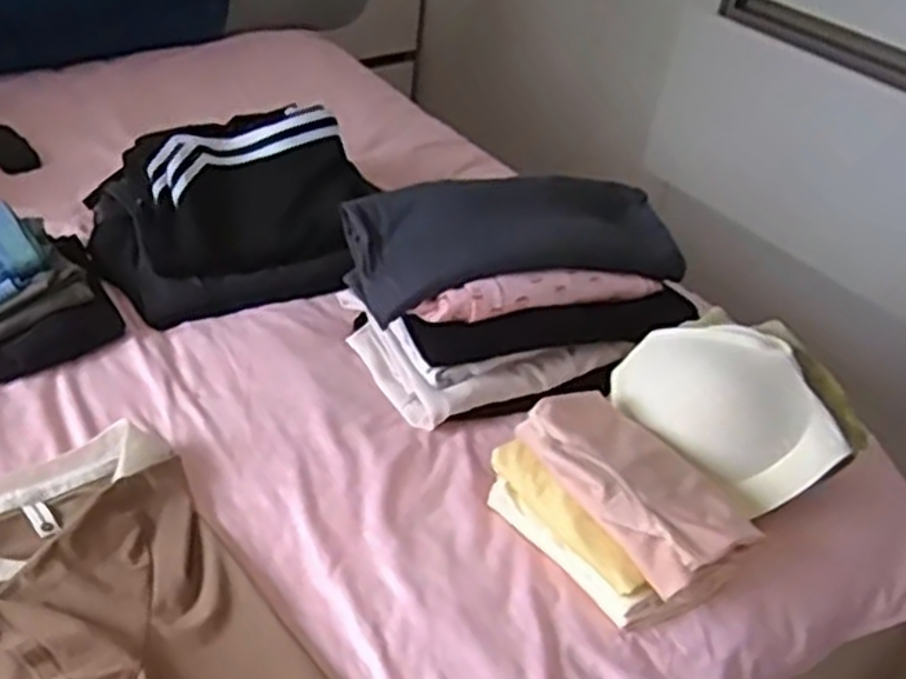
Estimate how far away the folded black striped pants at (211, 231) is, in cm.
103.3
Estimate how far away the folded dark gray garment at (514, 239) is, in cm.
88.8
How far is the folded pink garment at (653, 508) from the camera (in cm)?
74.8
